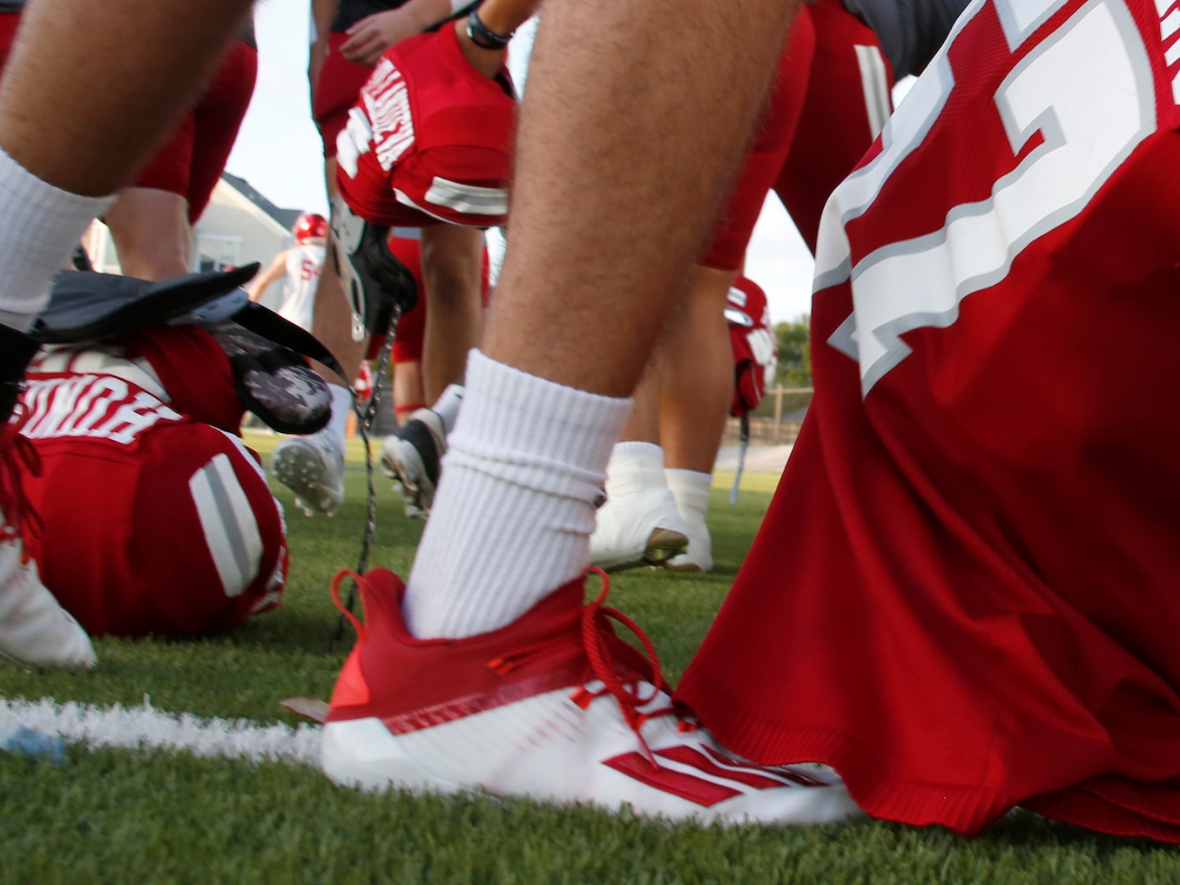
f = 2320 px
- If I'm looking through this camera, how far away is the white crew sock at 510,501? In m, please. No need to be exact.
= 1.2
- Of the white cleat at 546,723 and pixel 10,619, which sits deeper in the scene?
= pixel 10,619
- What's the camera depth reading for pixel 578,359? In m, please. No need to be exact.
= 1.2
